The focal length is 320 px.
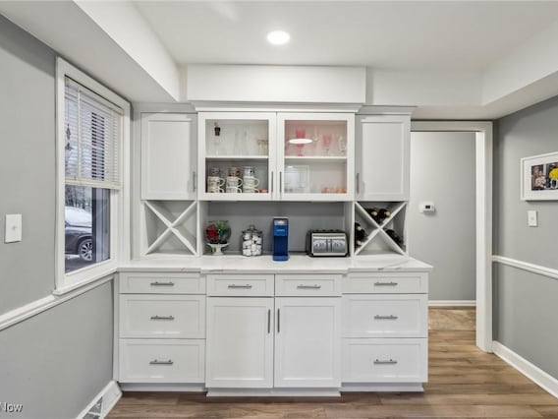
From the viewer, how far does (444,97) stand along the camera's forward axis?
8.24 ft

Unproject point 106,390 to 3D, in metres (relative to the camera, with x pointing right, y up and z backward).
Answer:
(-1.14, -1.20, -2.10)

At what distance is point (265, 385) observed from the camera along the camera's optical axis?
218cm

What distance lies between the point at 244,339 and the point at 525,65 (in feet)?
8.68

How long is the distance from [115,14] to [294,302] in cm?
192

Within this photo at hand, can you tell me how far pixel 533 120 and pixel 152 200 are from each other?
3146 mm

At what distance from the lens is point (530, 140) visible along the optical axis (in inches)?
99.8

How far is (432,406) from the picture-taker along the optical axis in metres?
2.13

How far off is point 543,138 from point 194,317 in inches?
115

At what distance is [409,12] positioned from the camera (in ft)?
5.73

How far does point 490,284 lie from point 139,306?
3039mm

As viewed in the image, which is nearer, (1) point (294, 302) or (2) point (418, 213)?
(1) point (294, 302)

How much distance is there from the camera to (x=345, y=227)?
2.77 m

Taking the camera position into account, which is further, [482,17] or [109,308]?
[109,308]

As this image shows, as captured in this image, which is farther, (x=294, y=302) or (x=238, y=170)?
(x=238, y=170)

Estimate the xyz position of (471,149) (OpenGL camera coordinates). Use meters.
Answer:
(2.52, 0.78, -4.12)

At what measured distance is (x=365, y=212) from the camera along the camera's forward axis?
2.65m

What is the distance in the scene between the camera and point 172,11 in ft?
5.79

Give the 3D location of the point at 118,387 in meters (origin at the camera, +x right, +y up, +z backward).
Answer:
(-1.14, -1.26, -2.24)

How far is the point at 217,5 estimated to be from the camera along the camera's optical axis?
1715mm

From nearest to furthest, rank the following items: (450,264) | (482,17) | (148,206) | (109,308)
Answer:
1. (482,17)
2. (109,308)
3. (148,206)
4. (450,264)

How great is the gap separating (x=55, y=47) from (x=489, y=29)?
245 centimetres

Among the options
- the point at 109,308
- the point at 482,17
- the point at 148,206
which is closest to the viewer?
the point at 482,17
